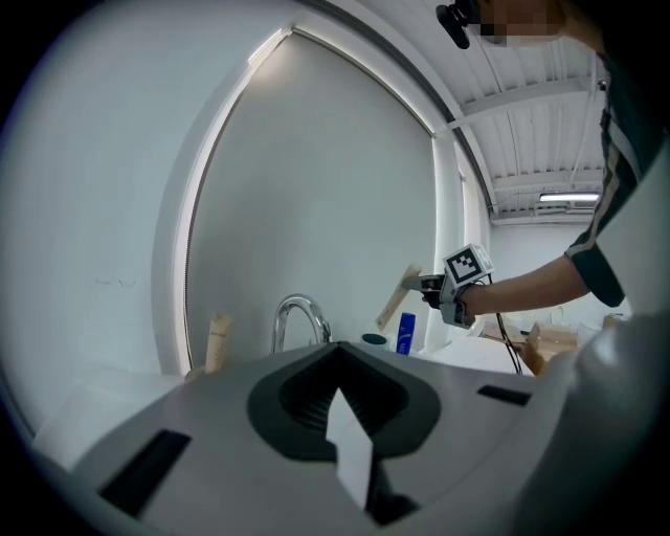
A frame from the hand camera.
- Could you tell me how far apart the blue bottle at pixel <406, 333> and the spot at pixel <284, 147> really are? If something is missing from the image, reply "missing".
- 77.3 centimeters
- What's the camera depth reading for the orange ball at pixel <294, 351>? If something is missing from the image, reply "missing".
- missing
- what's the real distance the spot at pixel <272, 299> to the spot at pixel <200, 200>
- 35.9 centimeters
